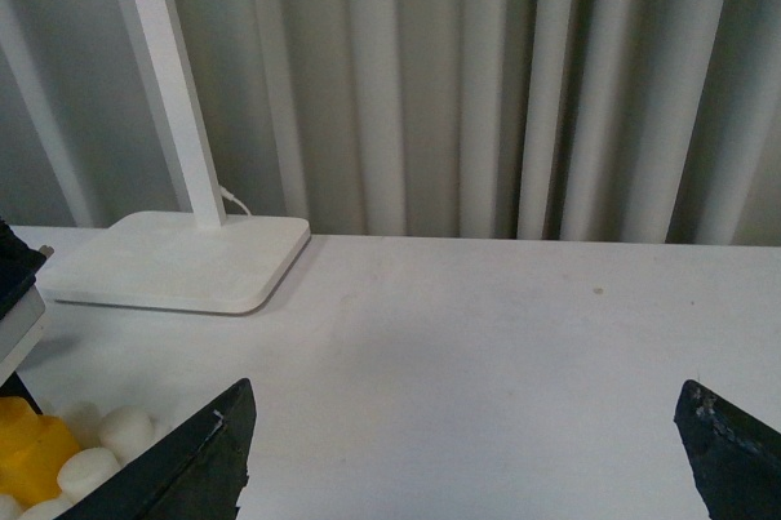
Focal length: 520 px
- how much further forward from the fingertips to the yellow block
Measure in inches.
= 4.1
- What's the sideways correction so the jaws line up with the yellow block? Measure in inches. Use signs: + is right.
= -7.9
